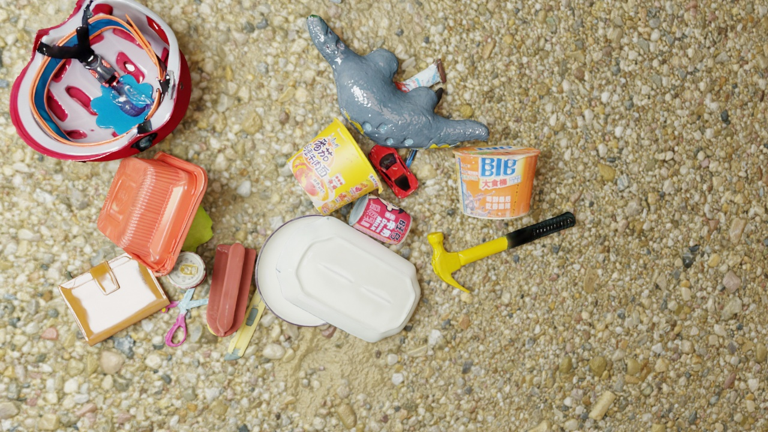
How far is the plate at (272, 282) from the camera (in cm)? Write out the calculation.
Edges: (301, 216), (305, 326)
True size ~ 18.8 cm
Size in the image = sqrt((305 - 301)**2 + (326 - 216)**2) = 110 px
Focal length ~ 550 px
Distance = focal length * true size / size in the image = 550 * 18.8 / 110 = 94.0 cm
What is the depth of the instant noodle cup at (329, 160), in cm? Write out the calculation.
Edges: (334, 119), (382, 191)
True size ~ 14.0 cm
Size in the image = sqrt((382 - 334)**2 + (191 - 119)**2) = 87 px
Distance = focal length * true size / size in the image = 550 * 14.0 / 87 = 88.5 cm
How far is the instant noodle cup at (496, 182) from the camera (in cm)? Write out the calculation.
Edges: (453, 152), (539, 152)
True size ~ 15.2 cm
Size in the image = 539 - 453 = 86 px
Distance = focal length * true size / size in the image = 550 * 15.2 / 86 = 97.2 cm
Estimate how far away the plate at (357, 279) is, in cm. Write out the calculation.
Edges: (286, 244), (411, 316)
True size ~ 24.3 cm
Size in the image = sqrt((411 - 286)**2 + (316 - 244)**2) = 144 px
Distance = focal length * true size / size in the image = 550 * 24.3 / 144 = 92.8 cm
